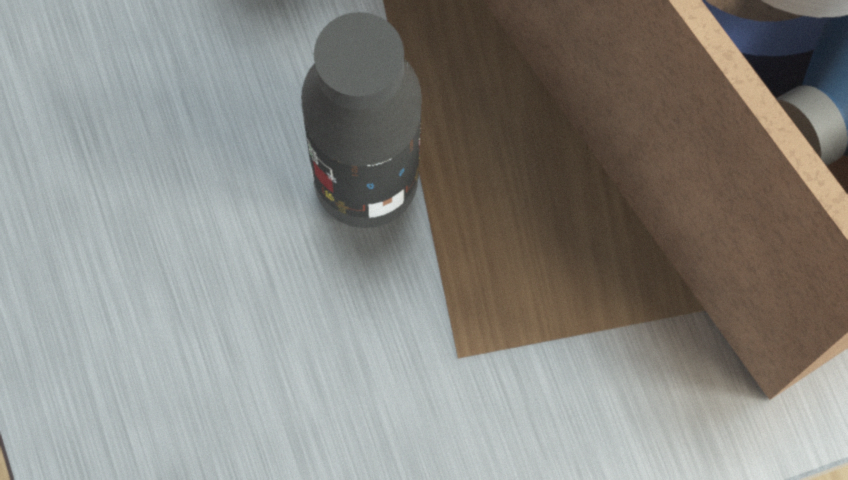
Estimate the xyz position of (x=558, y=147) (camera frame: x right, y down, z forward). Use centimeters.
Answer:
(5.5, -3.8, 70.0)

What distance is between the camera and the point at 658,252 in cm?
68.9

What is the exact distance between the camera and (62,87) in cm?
70.6

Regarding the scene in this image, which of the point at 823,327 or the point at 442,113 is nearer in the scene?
the point at 823,327

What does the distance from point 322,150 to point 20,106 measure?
15.8 cm

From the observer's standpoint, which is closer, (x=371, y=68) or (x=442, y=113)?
(x=371, y=68)

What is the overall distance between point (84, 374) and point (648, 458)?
0.733 ft

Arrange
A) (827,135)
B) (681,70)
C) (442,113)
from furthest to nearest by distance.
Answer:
(442,113) > (827,135) > (681,70)

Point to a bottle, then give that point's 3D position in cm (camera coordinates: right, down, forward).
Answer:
[362, 121], at (-2.1, -4.1, 58.6)

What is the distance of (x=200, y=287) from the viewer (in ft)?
2.242

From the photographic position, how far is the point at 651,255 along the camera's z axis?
68.8cm

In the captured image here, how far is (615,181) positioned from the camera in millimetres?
694

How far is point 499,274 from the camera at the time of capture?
0.685m

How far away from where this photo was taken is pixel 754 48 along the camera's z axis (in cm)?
65.9

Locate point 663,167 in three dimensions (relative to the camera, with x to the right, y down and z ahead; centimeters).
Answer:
(8.8, -2.7, 63.0)

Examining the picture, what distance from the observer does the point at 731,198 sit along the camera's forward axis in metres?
0.584

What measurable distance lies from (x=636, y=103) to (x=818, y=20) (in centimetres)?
9.5

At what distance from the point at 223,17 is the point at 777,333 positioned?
0.264 metres
